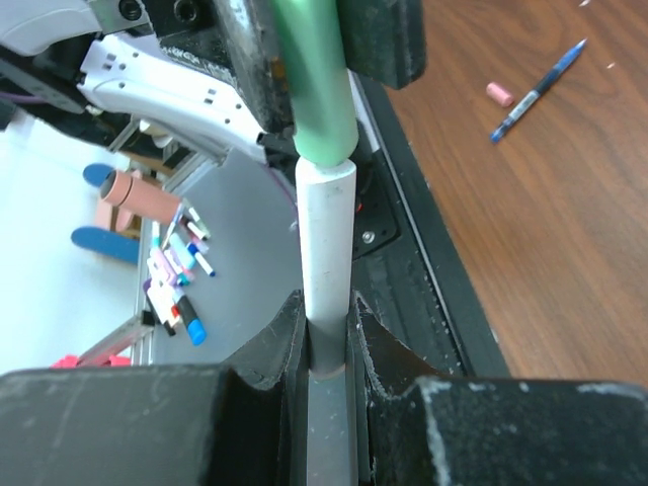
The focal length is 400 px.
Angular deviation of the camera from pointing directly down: 46 deg
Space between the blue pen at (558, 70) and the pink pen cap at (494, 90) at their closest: 14 millimetres
